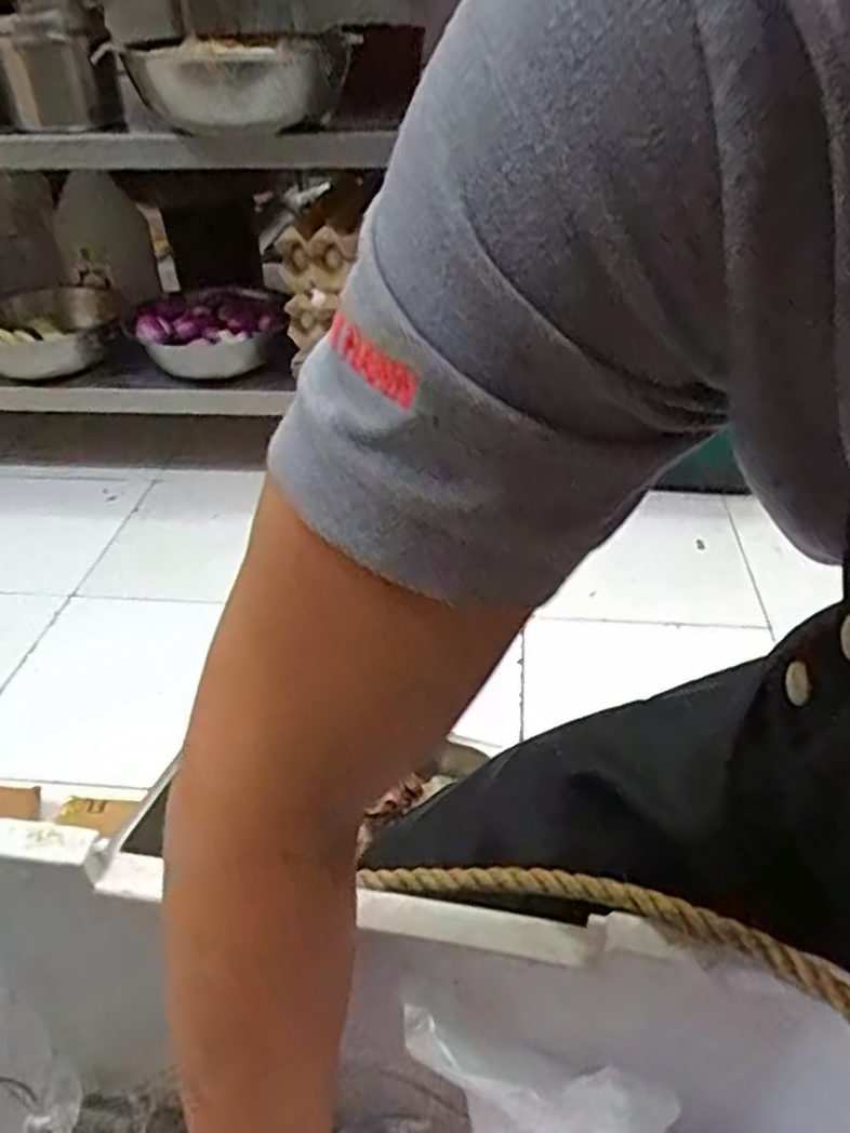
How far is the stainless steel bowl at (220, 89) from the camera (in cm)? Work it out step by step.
Opposite edges: (127, 73), (350, 60)
Real size ≈ 27.7 cm
Size in pixels = √((350 − 127)² + (73 − 60)²) = 223 px
Focal length ≈ 810 px
Distance from the camera = focal length × real size / size in pixels = 810 × 27.7 / 223 = 100.6 cm
